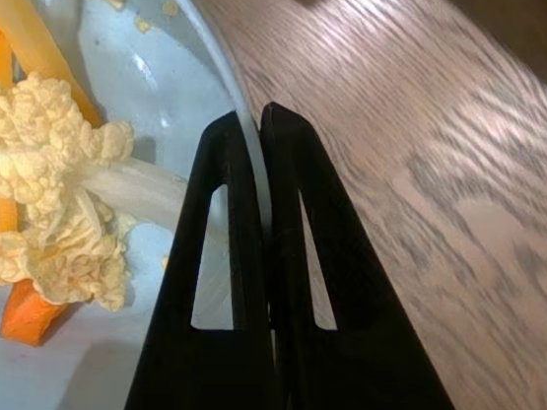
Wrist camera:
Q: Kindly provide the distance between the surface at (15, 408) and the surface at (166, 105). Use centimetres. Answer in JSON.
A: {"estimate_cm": 7.7}
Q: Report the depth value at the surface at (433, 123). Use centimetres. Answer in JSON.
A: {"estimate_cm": 57.9}
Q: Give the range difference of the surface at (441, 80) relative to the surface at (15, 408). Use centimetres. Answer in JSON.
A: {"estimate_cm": 43.1}
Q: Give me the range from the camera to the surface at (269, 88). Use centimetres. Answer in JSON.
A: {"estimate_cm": 58.7}
